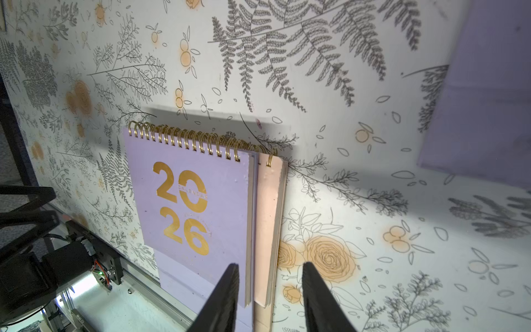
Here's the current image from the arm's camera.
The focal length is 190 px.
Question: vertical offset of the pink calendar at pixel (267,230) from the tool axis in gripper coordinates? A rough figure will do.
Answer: 2 centimetres down

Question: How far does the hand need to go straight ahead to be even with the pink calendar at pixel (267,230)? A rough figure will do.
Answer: 5 centimetres

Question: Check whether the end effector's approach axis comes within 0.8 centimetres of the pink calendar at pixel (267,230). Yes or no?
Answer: no

